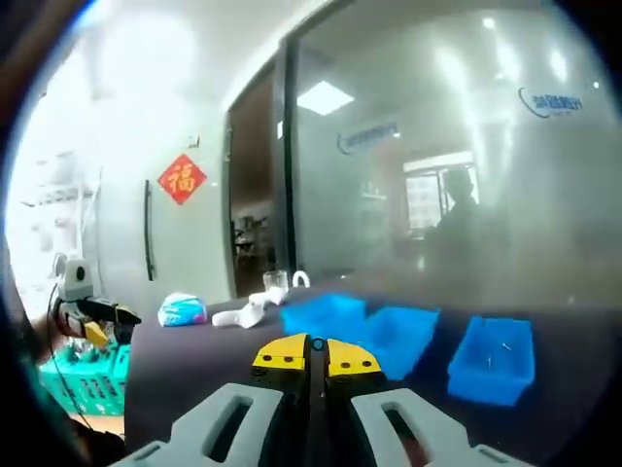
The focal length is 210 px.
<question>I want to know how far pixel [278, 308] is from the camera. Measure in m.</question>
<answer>0.573</answer>
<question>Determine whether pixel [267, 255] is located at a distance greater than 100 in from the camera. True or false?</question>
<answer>false</answer>
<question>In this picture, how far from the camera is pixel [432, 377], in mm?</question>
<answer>217</answer>
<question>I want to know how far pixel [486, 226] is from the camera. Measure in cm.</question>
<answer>38.7</answer>
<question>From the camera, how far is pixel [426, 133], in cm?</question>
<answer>46.8</answer>
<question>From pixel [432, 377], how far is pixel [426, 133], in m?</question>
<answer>0.571</answer>
